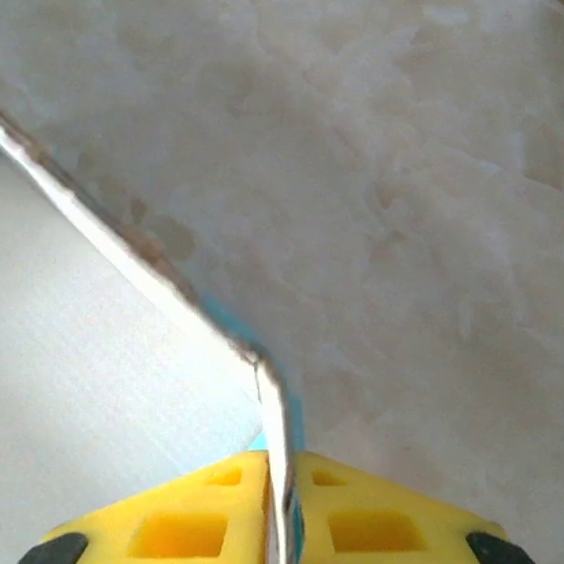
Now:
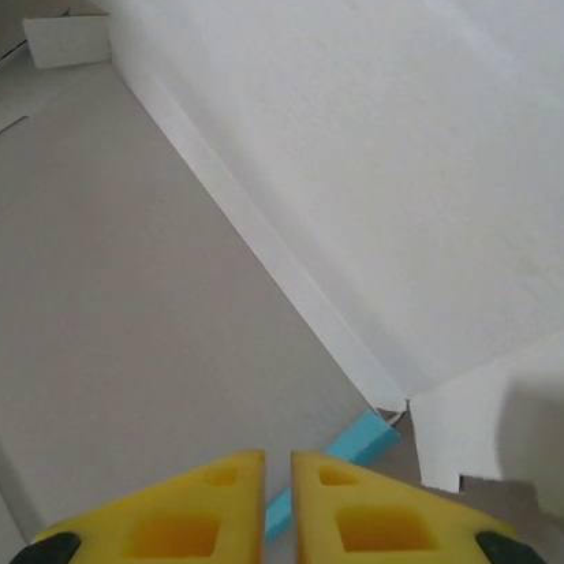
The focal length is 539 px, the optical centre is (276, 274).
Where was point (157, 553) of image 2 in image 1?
on the gripper
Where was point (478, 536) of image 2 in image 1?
on the gripper
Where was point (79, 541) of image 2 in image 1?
on the gripper
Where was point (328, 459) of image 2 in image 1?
on the gripper
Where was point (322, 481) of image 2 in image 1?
on the gripper
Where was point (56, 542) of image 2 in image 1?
on the gripper
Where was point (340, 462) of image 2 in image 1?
on the gripper
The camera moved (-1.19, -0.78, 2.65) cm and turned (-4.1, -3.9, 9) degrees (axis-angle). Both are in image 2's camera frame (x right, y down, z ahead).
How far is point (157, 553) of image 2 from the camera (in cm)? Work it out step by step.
In image 1: it moves with the camera, so can't triangulate
Estimated depth ≈ 7.2 cm
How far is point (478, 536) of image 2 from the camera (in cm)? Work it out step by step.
In image 1: it moves with the camera, so can't triangulate
Estimated depth ≈ 6.3 cm
